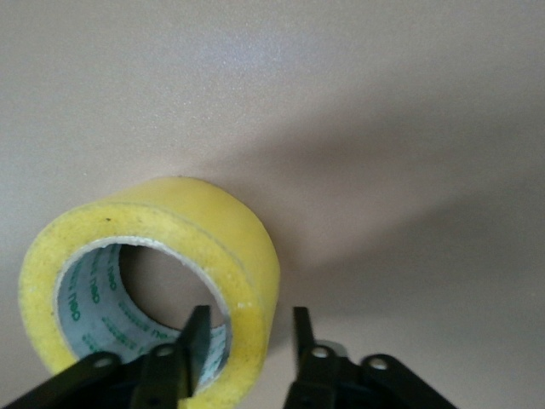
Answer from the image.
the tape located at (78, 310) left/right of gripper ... left
